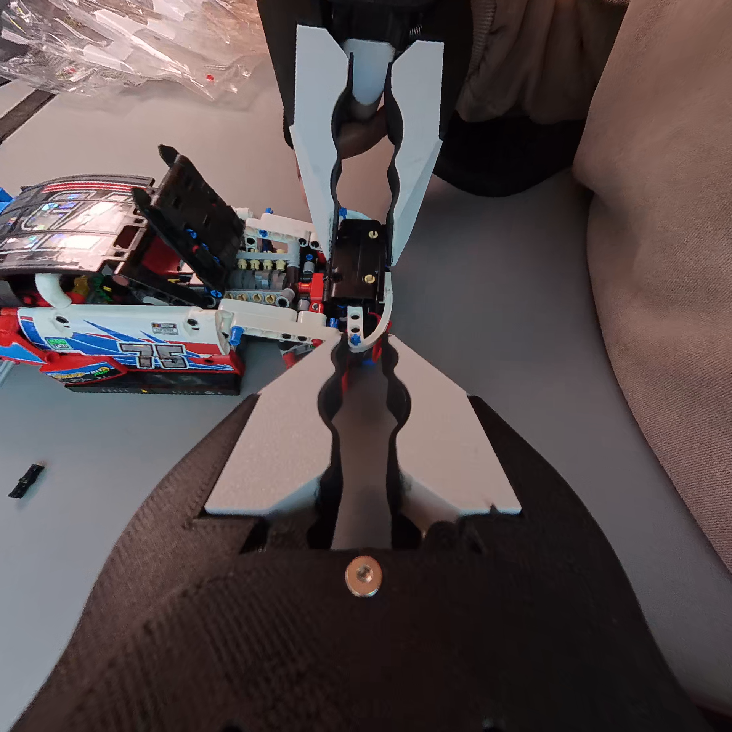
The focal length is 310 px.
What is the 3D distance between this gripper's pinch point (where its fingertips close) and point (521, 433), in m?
0.104

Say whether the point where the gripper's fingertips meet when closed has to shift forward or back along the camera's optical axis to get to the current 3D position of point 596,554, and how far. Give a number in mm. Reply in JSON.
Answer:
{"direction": "back", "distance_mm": 96}

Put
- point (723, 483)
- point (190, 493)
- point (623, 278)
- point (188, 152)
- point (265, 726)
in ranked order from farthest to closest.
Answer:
1. point (188, 152)
2. point (623, 278)
3. point (723, 483)
4. point (190, 493)
5. point (265, 726)

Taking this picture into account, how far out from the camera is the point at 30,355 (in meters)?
0.152

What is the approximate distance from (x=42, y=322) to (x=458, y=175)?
1.020 feet

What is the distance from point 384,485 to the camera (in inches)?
6.24

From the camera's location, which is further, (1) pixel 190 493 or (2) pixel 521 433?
(2) pixel 521 433

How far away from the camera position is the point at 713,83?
140 millimetres

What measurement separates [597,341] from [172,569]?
0.245 meters

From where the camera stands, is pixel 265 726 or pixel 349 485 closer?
pixel 265 726

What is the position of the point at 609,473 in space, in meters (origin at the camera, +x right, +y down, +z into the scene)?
(0.128, 0.057, 0.162)

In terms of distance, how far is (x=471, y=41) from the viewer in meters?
0.148

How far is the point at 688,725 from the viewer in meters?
0.040

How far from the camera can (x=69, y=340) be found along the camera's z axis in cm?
15.4

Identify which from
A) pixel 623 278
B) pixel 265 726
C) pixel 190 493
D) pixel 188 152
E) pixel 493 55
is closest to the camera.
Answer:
pixel 265 726

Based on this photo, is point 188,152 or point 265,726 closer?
point 265,726

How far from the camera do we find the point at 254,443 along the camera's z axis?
0.079 meters

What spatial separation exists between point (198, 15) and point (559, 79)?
409mm

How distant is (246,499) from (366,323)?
109 mm

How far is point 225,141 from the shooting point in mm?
320

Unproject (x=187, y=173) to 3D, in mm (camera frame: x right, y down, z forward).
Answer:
(-83, -89, 142)

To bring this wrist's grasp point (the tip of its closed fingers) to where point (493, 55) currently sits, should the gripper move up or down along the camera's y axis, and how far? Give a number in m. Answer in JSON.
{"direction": "up", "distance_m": 0.220}

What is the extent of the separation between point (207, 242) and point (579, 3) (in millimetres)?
321

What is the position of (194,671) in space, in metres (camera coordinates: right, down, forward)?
(-0.023, 0.040, 0.041)

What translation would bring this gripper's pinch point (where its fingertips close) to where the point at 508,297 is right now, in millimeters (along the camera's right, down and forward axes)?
(103, -35, 69)

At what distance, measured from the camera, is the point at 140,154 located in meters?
0.306

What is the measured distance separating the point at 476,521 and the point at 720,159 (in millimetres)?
201
